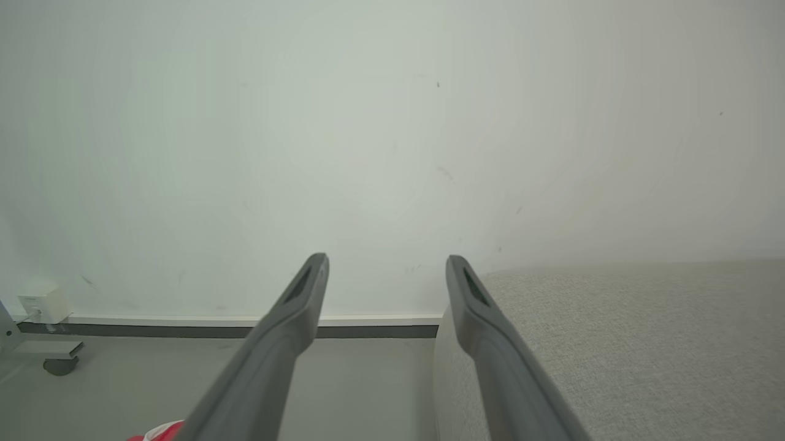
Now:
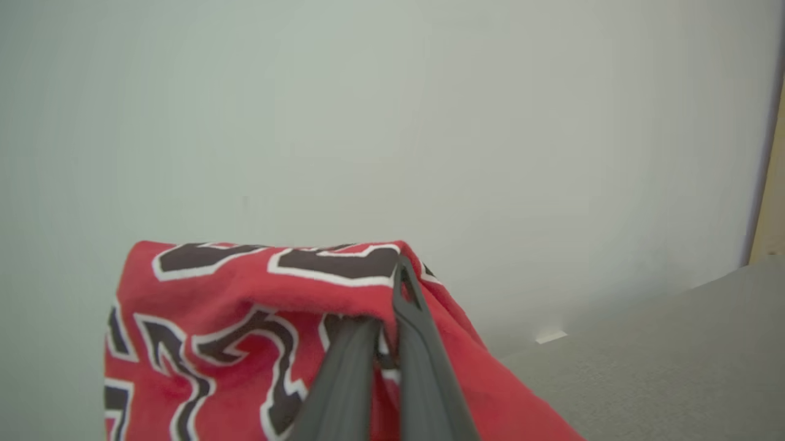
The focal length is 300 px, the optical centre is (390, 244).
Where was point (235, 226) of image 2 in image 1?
[407, 102]
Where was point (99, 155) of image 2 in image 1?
[313, 22]
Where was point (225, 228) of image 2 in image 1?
[398, 102]
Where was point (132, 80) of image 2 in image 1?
out of view
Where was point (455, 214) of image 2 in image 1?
[603, 123]
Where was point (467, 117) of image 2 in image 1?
[643, 24]
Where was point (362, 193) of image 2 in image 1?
[521, 88]
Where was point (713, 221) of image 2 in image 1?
out of view
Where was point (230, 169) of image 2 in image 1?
[414, 48]
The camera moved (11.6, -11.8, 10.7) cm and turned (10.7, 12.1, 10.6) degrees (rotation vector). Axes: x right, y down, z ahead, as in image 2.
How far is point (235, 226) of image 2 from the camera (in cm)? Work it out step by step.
Same point in image 1: (407, 102)
Lens distortion: small
With the camera's turn undone = (407, 102) rotated by (-10.7, -12.1, -10.6) degrees = (324, 169)
Parallax in x = 324 - 235 = 89 px
Pixels from centre = 324 - 390 = -66 px
Depth = (focal length · move right - pixels from centre · move ahead) / parallax = (300 · 11.6 - (-66) · 10.7) / 89 = (3480 - (-706.2)) / 89 = 4186.2 / 89 = 47.0 cm
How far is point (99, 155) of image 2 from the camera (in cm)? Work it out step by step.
Same point in image 1: (313, 22)
Lens distortion: too large to triangulate
Depth ≈ 40.9 cm
